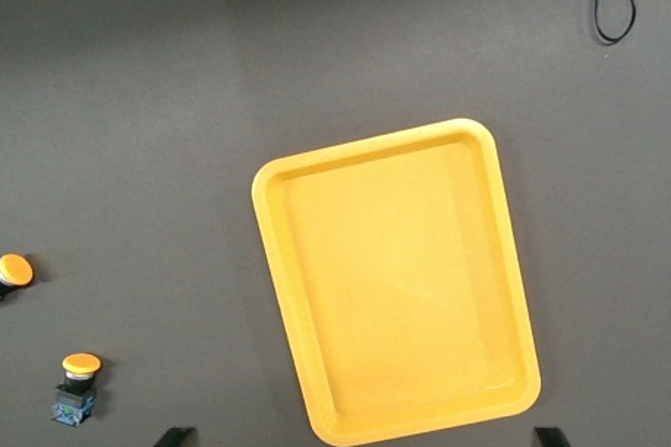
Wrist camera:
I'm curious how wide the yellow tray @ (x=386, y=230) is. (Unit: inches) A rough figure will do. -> 10 inches
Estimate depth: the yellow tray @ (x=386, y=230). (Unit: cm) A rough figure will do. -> 64 centimetres
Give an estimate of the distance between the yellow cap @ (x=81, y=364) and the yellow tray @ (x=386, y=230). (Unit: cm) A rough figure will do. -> 39 centimetres
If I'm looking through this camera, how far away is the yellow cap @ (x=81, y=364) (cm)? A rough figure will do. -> 66 centimetres
